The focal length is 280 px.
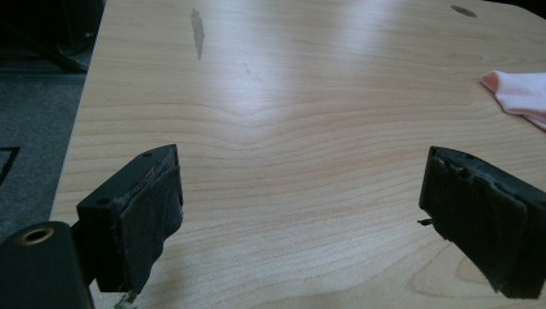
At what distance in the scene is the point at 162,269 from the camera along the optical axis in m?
0.107

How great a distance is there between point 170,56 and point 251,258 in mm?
160

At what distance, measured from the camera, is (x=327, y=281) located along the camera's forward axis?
118mm

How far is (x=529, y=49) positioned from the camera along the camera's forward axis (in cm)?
41.7

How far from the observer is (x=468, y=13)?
489 millimetres

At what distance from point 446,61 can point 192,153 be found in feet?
1.013

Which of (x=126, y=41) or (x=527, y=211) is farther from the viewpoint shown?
(x=126, y=41)

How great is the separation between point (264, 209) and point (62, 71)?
1.276 m

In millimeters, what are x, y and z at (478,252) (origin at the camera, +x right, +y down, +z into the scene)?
(55, 26, 74)

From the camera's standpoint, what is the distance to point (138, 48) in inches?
8.00

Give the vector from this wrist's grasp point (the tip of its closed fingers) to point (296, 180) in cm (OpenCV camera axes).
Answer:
(0.3, 0.7, 3.7)

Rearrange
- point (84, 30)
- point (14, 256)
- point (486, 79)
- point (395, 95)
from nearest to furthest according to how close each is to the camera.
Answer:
point (14, 256) < point (395, 95) < point (486, 79) < point (84, 30)

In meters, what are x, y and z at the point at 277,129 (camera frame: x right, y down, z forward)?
(0.003, -0.016, 0.175)

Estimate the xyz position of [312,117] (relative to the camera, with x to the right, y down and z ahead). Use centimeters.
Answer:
(2.7, -2.5, 19.1)

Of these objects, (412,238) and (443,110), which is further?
(443,110)

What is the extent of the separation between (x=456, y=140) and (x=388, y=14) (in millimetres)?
252

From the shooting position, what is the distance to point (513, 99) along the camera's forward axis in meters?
0.263

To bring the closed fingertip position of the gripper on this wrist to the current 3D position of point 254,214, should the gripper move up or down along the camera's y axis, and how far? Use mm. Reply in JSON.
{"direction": "down", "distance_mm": 21}

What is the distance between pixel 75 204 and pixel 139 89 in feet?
0.273

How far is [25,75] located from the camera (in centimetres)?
100.8

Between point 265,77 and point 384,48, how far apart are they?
16.4cm

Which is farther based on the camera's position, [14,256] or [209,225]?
[209,225]

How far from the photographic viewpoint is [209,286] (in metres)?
0.107

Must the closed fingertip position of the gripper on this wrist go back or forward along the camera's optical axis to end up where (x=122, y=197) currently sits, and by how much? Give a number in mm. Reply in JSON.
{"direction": "back", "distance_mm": 50}

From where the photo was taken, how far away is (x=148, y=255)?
0.240 ft

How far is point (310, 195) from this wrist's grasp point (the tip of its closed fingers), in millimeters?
37

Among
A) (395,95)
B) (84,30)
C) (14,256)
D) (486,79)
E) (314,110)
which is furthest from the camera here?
(84,30)
